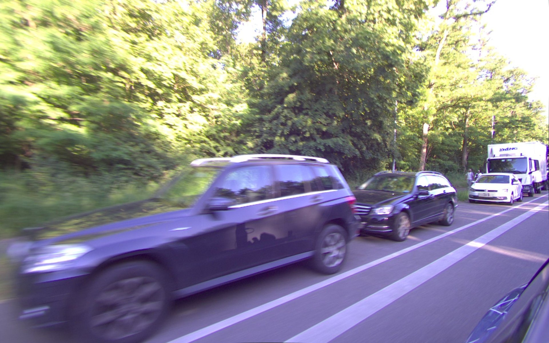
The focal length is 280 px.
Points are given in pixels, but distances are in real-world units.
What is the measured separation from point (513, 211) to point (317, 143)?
786 cm

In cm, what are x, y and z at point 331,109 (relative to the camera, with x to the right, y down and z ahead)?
(291, -275, 1367)

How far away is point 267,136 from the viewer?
1488cm

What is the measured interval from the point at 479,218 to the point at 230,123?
457 inches

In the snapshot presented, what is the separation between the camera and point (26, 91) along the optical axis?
24.7ft

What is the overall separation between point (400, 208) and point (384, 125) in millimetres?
10253

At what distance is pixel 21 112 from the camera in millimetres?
8557

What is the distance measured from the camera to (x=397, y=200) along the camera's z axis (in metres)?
6.08

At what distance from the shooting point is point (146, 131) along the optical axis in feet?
38.8

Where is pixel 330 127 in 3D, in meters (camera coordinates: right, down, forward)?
(2.93, -1.93, 13.88)

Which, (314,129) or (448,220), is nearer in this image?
(448,220)

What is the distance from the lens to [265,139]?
571 inches

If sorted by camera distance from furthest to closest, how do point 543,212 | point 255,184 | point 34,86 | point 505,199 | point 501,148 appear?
point 501,148, point 505,199, point 543,212, point 34,86, point 255,184

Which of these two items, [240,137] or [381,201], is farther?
[240,137]

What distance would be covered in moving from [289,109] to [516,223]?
947cm

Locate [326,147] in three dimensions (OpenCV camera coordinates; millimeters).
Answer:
(2801, -1004, 14215)

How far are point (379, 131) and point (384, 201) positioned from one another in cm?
988

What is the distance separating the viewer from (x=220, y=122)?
15133mm

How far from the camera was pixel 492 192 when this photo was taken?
12.9 m

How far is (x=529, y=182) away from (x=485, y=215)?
37.7ft

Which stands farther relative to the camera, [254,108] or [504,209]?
[254,108]

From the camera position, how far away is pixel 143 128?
12.1m

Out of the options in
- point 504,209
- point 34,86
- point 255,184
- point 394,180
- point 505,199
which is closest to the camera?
point 255,184
